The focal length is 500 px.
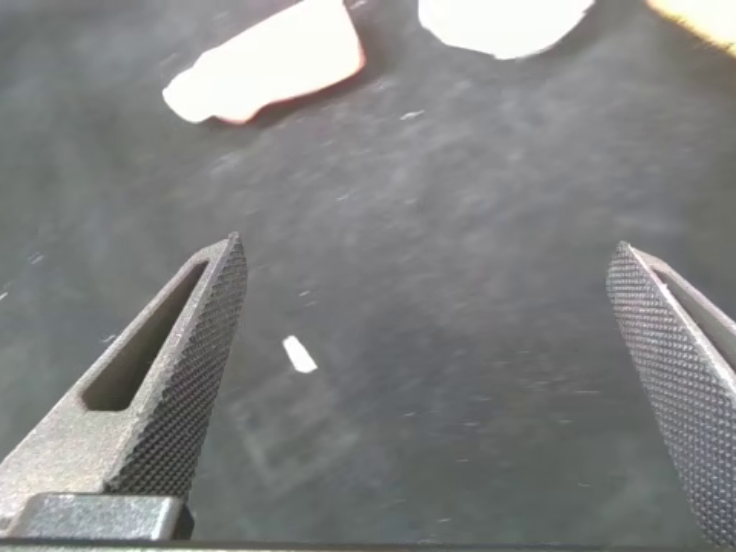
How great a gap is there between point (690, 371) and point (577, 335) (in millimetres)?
136

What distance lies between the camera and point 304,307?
263mm

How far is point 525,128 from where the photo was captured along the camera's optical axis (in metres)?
0.268

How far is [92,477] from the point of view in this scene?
72 millimetres

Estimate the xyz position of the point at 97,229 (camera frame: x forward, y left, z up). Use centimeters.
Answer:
(31.3, 16.7, 2.9)

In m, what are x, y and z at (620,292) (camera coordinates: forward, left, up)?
(0.124, -0.065, -0.004)

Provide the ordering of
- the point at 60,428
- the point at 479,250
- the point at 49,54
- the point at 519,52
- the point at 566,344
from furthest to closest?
1. the point at 49,54
2. the point at 519,52
3. the point at 479,250
4. the point at 566,344
5. the point at 60,428

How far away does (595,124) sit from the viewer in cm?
25.8

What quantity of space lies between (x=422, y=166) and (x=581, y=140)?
0.085 m

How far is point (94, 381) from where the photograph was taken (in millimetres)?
88

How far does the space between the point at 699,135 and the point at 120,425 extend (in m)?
0.279

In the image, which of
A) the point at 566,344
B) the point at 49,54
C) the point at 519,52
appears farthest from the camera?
the point at 49,54

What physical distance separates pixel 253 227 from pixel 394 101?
0.111 metres

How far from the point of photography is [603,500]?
0.198 metres

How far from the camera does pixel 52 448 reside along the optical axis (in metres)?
0.077

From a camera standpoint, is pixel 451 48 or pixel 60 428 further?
pixel 451 48

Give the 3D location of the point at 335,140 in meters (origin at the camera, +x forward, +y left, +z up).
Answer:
(0.296, 0.019, 0.080)

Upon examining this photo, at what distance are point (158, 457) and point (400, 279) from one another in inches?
7.10

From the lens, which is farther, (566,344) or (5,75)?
(5,75)

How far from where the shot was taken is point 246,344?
26.4 cm

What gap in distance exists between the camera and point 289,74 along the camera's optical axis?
0.306 m

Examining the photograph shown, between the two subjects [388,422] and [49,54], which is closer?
[388,422]

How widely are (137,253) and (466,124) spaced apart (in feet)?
0.676
